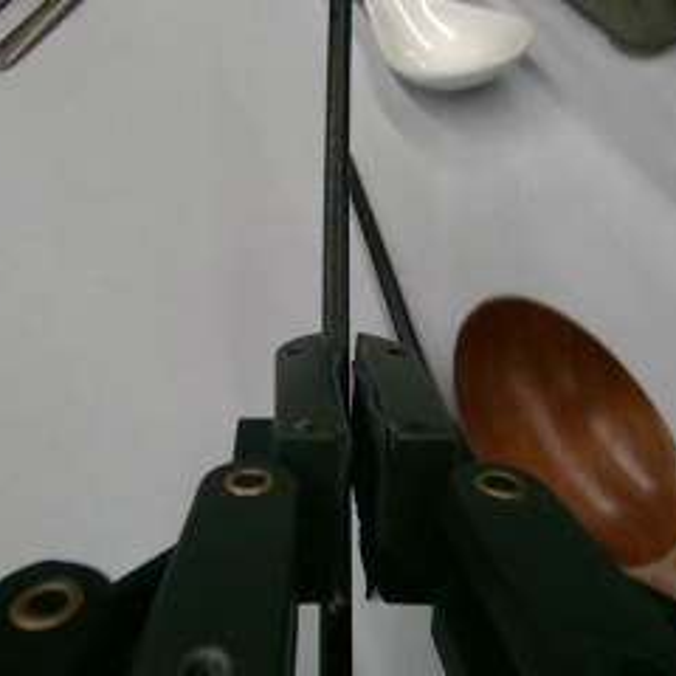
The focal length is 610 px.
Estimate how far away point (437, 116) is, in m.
0.203
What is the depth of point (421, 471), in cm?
7.4
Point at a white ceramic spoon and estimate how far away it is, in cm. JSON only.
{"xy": [449, 43], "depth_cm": 20.0}
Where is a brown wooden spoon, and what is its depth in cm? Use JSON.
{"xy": [567, 423], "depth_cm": 14.0}
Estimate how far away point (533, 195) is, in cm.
18.2
